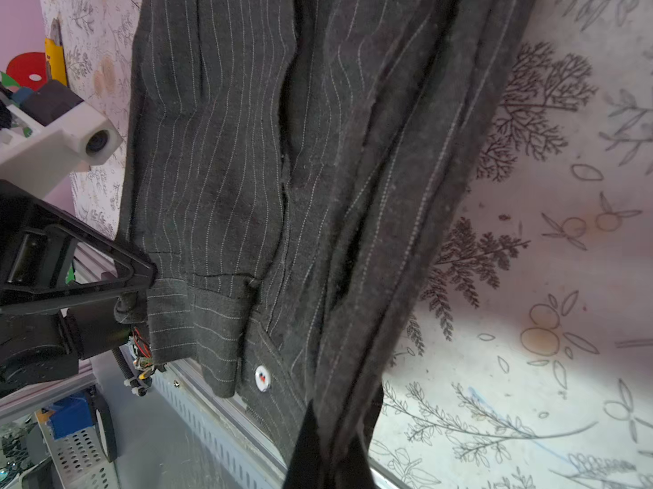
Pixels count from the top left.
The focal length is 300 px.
| distance from camera to pixel 471,331 (millimetres) | 134 |
| distance from camera to pixel 591,16 (millimetres) | 94 |
| distance from camera to pixel 145,418 (millimetres) | 472 |
| distance from camera to pixel 276,251 (millimetres) | 166 |
| distance from camera to pixel 511,487 (millimetres) | 134 |
| distance from camera to pixel 650,129 (millimetres) | 90 |
| pixel 298,38 depth value (millimetres) | 143 |
| range pixel 471,331 to pixel 298,38 (millimetres) | 150 |
